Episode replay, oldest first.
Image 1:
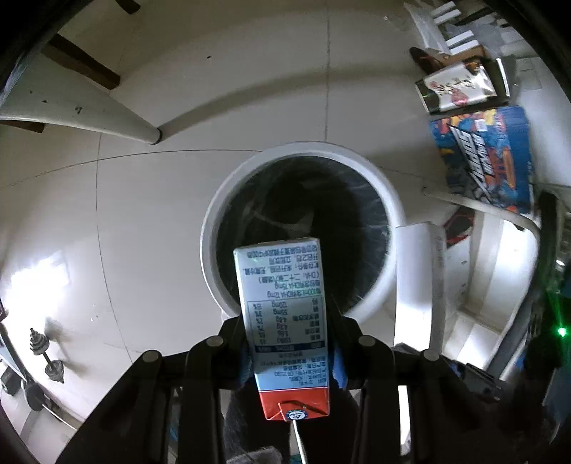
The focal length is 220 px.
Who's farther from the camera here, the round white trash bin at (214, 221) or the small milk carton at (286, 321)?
The round white trash bin, I'd say.
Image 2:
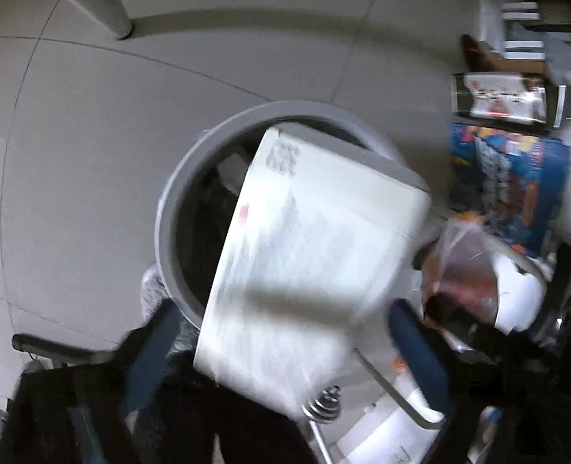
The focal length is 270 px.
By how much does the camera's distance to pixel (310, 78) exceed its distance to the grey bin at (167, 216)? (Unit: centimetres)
by 21.7 cm
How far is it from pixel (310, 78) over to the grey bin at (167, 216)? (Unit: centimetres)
It's about 36.2 cm.
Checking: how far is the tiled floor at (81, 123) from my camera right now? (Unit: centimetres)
I'd estimate 32.9 cm.
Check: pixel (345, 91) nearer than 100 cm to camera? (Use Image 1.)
yep
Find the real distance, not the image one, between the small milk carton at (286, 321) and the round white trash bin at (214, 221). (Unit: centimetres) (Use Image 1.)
roughly 17.0 cm
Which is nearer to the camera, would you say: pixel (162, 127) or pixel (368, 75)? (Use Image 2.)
Should be pixel (162, 127).
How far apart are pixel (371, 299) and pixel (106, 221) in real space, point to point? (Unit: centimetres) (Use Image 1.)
Estimated: 60.2 cm.
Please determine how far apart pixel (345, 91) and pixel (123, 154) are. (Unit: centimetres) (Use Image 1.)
My estimate is 56.2 cm.
